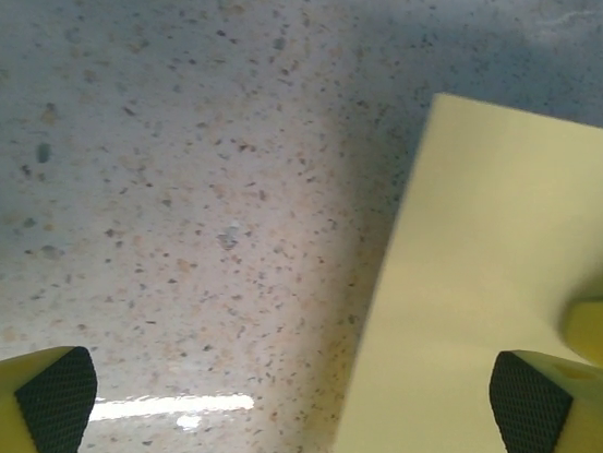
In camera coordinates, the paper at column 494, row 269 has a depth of 142 mm.
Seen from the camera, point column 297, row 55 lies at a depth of 153 mm.
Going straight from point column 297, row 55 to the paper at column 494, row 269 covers 101 mm.
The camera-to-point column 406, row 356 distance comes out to 154 mm.
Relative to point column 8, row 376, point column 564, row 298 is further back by 72 mm.
